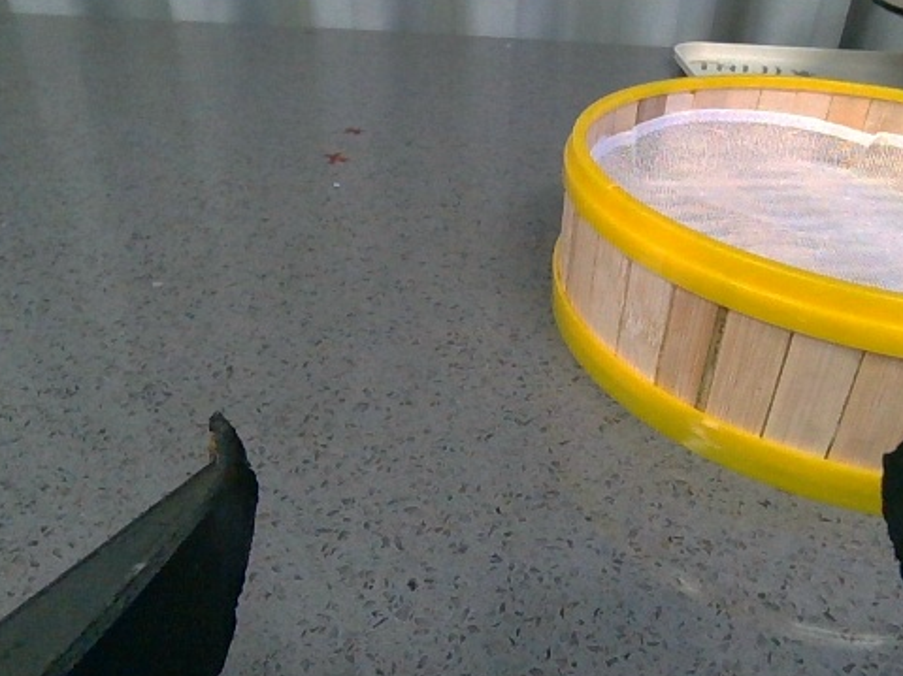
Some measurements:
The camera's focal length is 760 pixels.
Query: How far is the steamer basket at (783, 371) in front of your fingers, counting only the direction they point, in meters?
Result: 0.090 m
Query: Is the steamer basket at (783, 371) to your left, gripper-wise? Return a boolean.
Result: False
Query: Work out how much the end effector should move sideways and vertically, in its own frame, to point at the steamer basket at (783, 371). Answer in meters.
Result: Right: 0.069 m, down: 0.044 m
